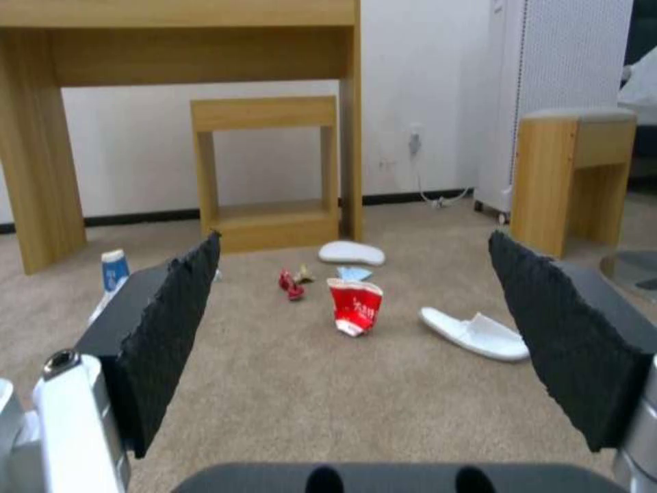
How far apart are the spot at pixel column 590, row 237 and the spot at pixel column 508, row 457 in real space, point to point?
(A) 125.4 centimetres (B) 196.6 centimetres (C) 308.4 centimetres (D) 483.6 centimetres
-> (A)
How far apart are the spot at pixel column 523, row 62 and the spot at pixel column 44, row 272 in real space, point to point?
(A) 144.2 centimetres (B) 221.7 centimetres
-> (B)
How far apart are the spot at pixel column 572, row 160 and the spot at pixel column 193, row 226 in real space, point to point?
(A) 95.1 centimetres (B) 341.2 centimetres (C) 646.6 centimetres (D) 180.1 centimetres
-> (D)
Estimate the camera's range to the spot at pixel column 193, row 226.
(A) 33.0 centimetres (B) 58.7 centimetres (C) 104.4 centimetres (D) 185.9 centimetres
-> (D)
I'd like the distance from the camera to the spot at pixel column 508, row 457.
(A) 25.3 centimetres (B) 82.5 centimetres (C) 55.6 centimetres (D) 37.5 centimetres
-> (C)
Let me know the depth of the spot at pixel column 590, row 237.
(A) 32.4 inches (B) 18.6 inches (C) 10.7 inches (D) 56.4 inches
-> (D)
